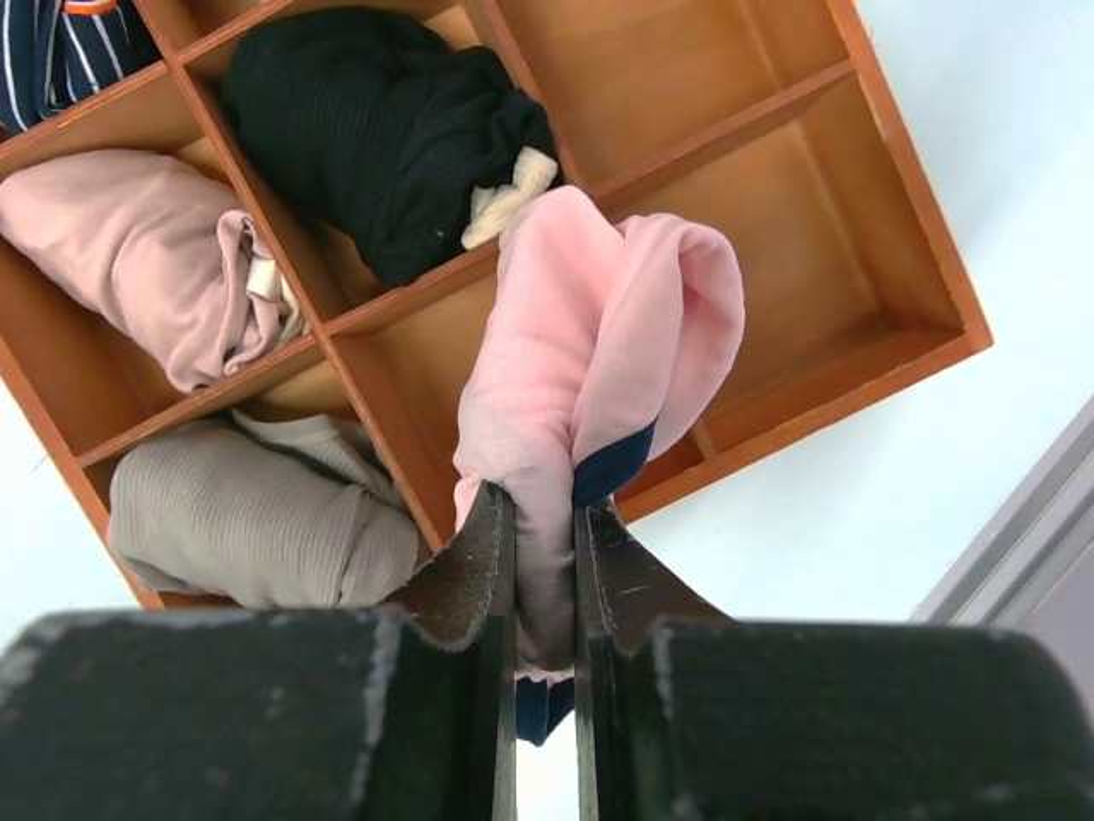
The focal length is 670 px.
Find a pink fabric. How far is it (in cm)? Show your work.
Location: (146, 240)
Opposite edges: (54, 159), (273, 348)
Size in the image = √((273 - 54)² + (348 - 159)²) = 289 px
True size ≈ 8.4 cm
Distance from the camera = focal length · true size / size in the image = 670 · 8.4 / 289 = 19.5 cm
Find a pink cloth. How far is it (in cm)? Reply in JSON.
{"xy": [617, 324], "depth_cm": 12.3}
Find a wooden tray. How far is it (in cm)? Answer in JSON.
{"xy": [701, 103], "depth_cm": 22.4}
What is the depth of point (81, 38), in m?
0.173
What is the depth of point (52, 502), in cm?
24.4
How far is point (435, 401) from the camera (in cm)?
23.3
